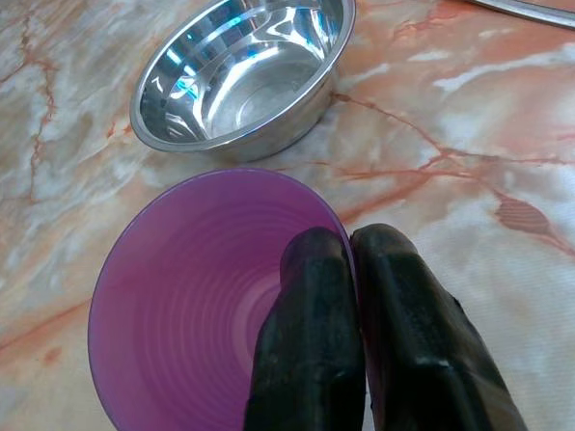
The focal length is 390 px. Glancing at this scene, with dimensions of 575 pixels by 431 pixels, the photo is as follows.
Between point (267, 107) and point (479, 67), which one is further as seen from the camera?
point (267, 107)

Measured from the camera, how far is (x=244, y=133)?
185 mm

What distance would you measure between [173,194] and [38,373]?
19.2 cm

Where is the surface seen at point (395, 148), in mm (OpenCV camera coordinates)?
(58, -36, 204)

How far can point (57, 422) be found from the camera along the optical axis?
21.3cm

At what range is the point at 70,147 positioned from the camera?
14.11 inches

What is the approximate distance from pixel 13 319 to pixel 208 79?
21.9 cm

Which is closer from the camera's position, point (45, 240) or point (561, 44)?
point (561, 44)

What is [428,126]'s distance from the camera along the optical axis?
7.93 inches

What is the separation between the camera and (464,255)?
0.162 m

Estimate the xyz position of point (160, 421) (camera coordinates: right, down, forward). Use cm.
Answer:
(-3.7, 6.0, 11.1)

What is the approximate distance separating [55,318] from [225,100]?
18.6 cm

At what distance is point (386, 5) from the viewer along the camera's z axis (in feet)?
0.863

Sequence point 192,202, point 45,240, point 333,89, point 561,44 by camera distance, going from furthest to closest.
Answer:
point 45,240
point 333,89
point 561,44
point 192,202

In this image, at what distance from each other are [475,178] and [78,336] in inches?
9.58

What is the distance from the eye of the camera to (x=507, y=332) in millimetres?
142

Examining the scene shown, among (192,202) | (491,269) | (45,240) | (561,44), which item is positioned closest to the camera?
(192,202)

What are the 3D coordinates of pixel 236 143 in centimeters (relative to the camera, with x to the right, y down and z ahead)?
(-2.6, -3.7, 19.5)

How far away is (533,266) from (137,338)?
0.149 metres

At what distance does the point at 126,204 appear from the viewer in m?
0.278

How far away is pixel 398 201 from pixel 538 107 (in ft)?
0.263

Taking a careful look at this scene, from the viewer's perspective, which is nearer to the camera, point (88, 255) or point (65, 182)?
point (88, 255)

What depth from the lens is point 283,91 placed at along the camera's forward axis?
0.838ft
